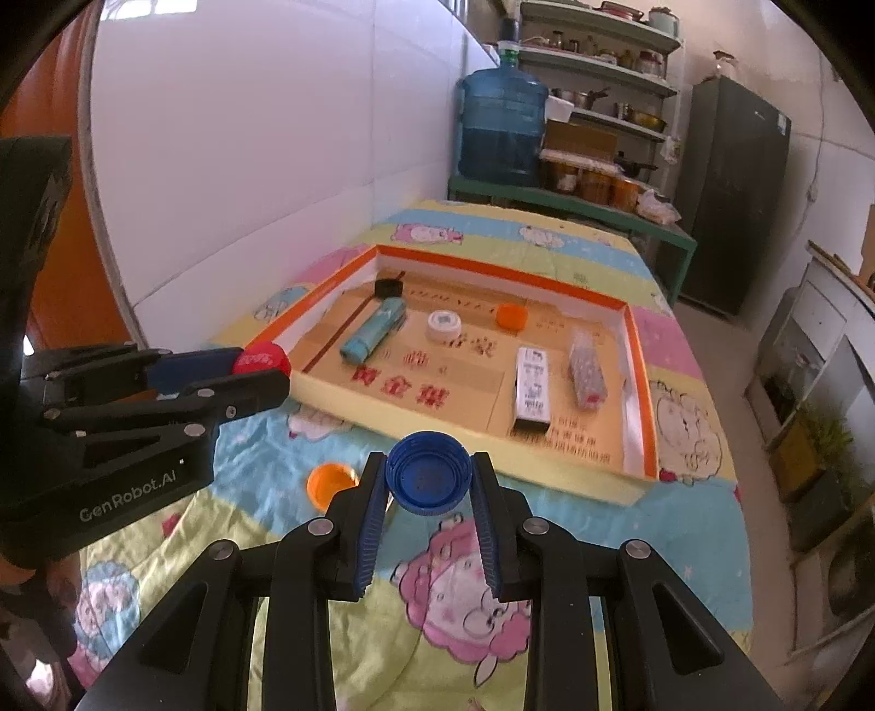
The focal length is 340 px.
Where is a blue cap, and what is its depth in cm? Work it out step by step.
Location: (430, 470)
Edges: (393, 495), (465, 450)
Span in the image = sqrt((465 - 393)**2 + (495 - 450)**2) = 85 px
Real span ~ 2.9 cm
Depth = focal length * real span / span in the image = 340 * 2.9 / 85 = 11.6 cm
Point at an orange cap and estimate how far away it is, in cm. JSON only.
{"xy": [329, 477], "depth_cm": 18.5}
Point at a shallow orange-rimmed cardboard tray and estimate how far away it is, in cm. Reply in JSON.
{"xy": [414, 383], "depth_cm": 25.5}
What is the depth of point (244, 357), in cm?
15.2
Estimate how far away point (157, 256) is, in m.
0.21
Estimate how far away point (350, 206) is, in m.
0.48
